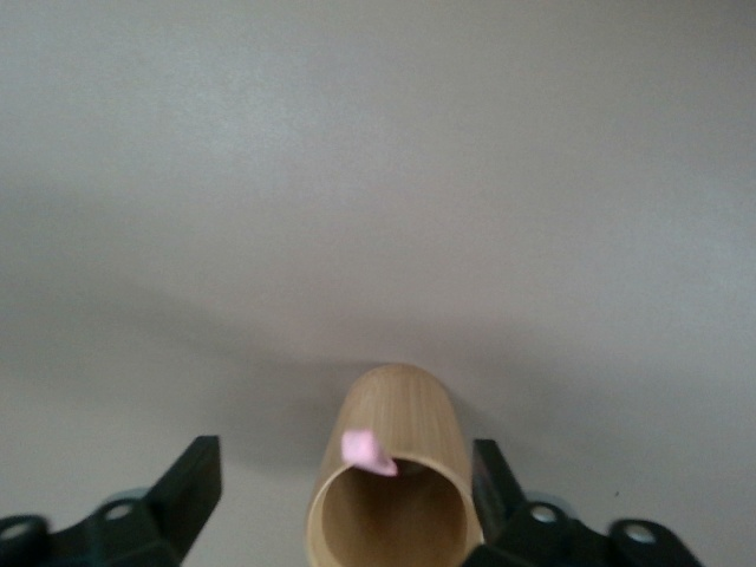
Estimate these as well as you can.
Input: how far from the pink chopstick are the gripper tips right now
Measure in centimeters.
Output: 3.3 cm
